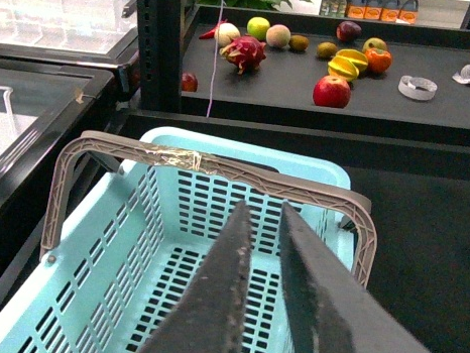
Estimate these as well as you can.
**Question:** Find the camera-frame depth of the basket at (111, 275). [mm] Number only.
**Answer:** 487

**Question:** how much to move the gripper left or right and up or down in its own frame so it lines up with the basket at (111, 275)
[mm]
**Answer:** 144 to the left and 322 down

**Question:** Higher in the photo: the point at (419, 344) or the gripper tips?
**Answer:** the gripper tips

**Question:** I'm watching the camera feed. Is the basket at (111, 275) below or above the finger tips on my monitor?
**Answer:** below

